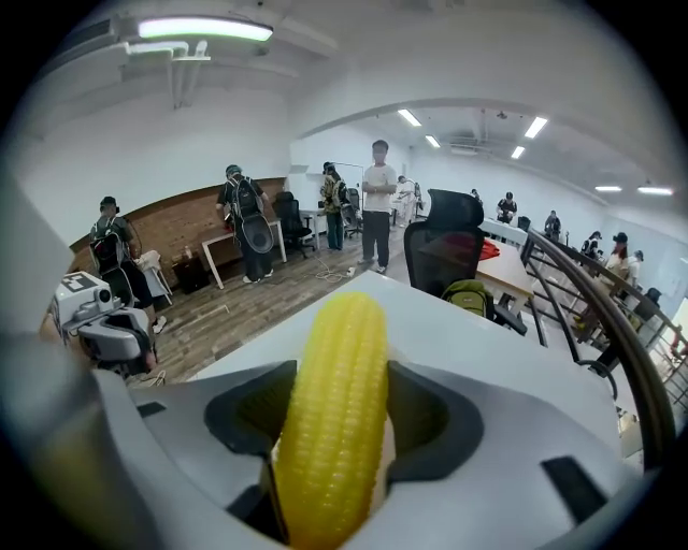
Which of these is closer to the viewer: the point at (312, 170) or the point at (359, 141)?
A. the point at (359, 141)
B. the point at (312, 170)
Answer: B. the point at (312, 170)
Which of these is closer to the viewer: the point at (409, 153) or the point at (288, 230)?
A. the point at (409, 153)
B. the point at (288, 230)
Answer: B. the point at (288, 230)
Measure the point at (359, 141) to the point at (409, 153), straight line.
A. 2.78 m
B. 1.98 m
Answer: A. 2.78 m
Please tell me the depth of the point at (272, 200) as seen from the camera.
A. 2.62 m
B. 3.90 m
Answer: A. 2.62 m
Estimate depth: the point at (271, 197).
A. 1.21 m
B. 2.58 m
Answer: B. 2.58 m
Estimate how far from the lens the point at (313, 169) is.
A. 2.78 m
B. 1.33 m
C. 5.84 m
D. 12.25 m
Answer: A. 2.78 m
